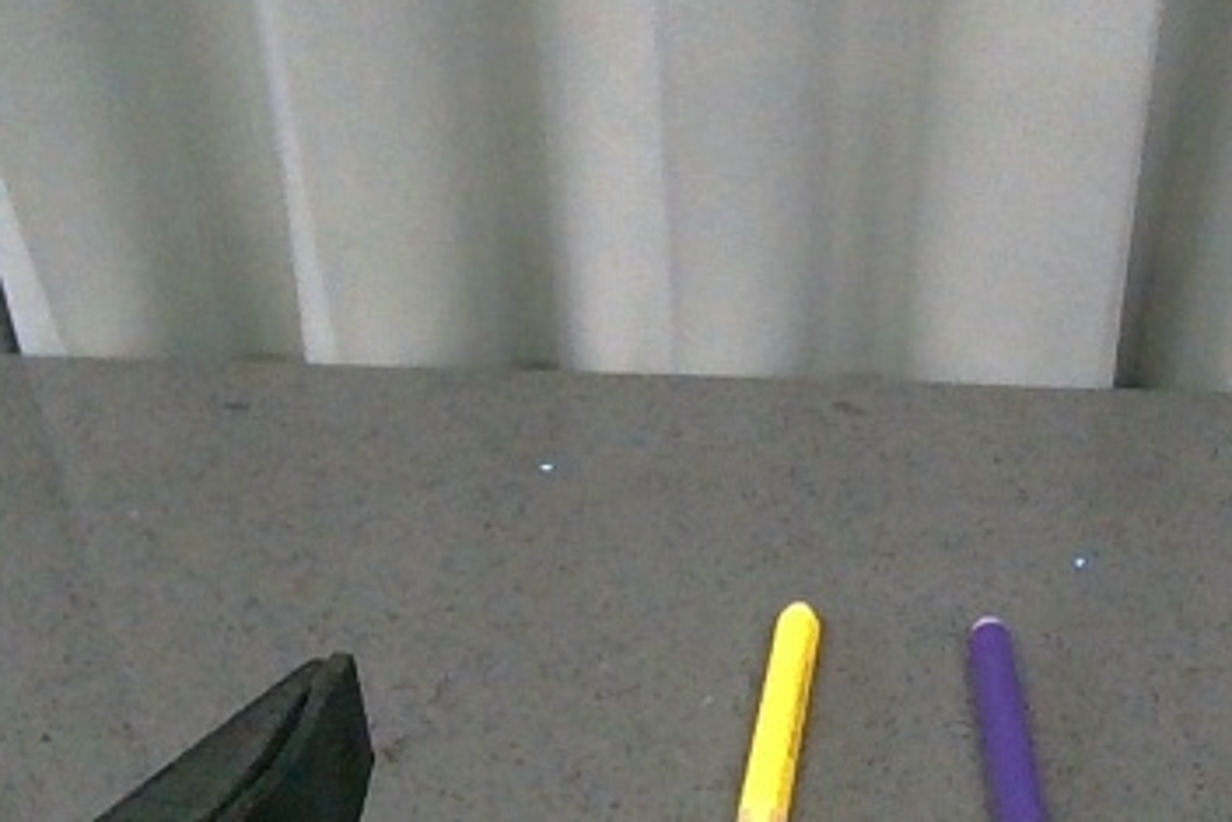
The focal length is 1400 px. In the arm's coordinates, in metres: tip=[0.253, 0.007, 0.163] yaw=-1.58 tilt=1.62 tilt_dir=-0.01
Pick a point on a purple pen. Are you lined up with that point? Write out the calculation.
Purple pen: at (1016, 785)
Where the gripper would land if it went straight down: below the picture
Error right in the picture: about 0.068 m
Error up in the picture: about 0.258 m
Picture right, in the arm's axes = (cos(yaw), sin(yaw)) = (cos(-1.58), sin(-1.58)) = (-0.009, -1.000)
Picture up, in the arm's axes = (-sin(yaw), cos(yaw)) = (1.000, -0.009)
Move = error right * picture right + error up * picture up = 0.068 * (-0.009, -1.000) + 0.258 * (1.000, -0.009) = (0.257, -0.070) m
New position = tip + move = (0.253, 0.007) + (0.257, -0.070) = (0.510, -0.063) m
Distance to move = sqrt(0.257^2 + (-0.070)^2) = 0.266 m
Lined up (within 0.02 m)? 0.266 >= 0.02, so no
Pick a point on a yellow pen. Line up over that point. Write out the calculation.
Yellow pen: at (771, 764)
Where the gripper would land if it went straight down: below the picture
Error right in the picture: about -0.009 m
Error up in the picture: about 0.263 m
Picture right, in the arm's axes = (cos(yaw), sin(yaw)) = (cos(-1.58), sin(-1.58)) = (-0.009, -1.000)
Picture up, in the arm's axes = (-sin(yaw), cos(yaw)) = (1.000, -0.009)
Move = error right * picture right + error up * picture up = -0.009 * (-0.009, -1.000) + 0.263 * (1.000, -0.009) = (0.263, 0.007) m
New position = tip + move = (0.253, 0.007) + (0.263, 0.007) = (0.516, 0.014) m
Distance to move = sqrt(0.263^2 + 0.007^2) = 0.263 m
Lined up before moving (within 0.02 m)? 0.263 >= 0.02, so no
